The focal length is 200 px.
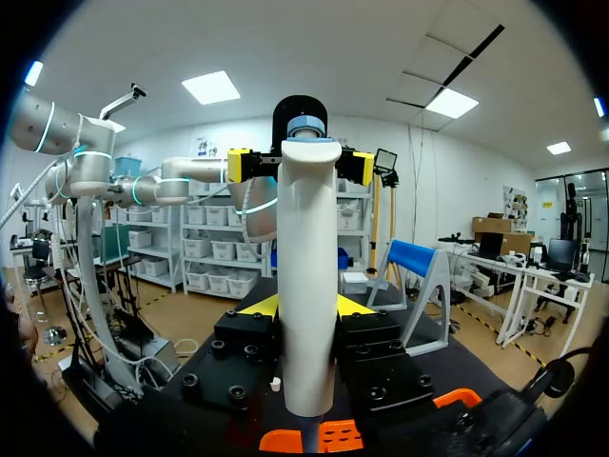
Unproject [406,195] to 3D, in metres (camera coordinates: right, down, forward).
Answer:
(1.427, -0.390, 2.660)

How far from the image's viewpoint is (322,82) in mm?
1896

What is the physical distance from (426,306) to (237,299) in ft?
8.116

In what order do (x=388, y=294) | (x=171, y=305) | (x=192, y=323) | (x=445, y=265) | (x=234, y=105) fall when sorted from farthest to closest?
1. (x=234, y=105)
2. (x=171, y=305)
3. (x=192, y=323)
4. (x=388, y=294)
5. (x=445, y=265)

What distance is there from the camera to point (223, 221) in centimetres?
222.6

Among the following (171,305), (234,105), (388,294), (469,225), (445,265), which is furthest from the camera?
(469,225)

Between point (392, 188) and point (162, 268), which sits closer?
point (392, 188)

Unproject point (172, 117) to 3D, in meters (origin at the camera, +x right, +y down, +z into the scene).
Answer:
(-2.191, -1.692, 2.364)

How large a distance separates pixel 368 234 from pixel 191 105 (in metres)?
2.976

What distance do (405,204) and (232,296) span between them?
8.688ft

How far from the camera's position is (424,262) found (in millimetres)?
412

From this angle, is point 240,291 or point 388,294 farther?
point 240,291

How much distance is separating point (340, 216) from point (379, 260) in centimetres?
99.6

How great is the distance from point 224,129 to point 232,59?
4.784 feet

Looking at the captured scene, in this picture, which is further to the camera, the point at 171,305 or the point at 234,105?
the point at 234,105

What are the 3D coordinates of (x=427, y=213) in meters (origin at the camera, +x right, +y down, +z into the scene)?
(1.802, -0.132, 2.659)

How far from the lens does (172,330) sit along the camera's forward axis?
137.7 cm

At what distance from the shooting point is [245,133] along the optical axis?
2.729 metres

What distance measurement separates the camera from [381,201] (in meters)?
2.634

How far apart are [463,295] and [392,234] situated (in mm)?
1137

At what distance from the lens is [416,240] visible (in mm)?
2664

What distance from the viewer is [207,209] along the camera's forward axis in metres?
2.234

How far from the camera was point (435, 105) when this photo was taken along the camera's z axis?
191.4 cm
